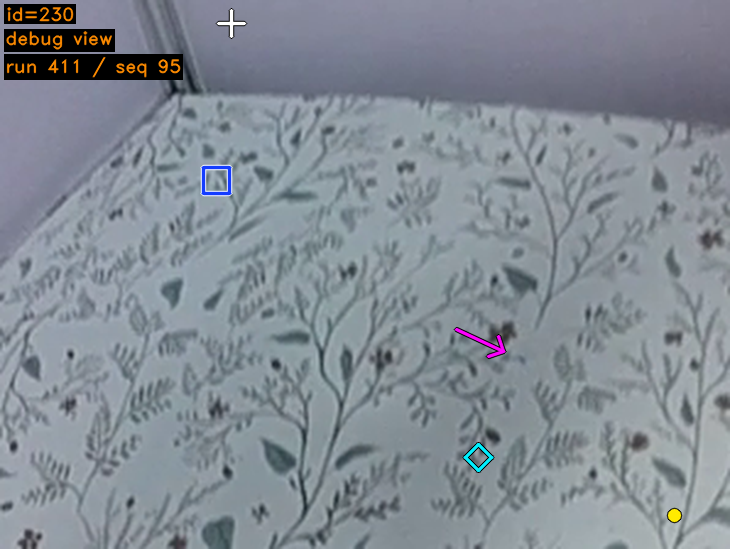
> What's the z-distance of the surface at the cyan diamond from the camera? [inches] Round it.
17 inches
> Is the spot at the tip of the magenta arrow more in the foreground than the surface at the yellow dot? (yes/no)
no
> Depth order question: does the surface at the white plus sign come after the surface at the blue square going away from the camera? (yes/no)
yes
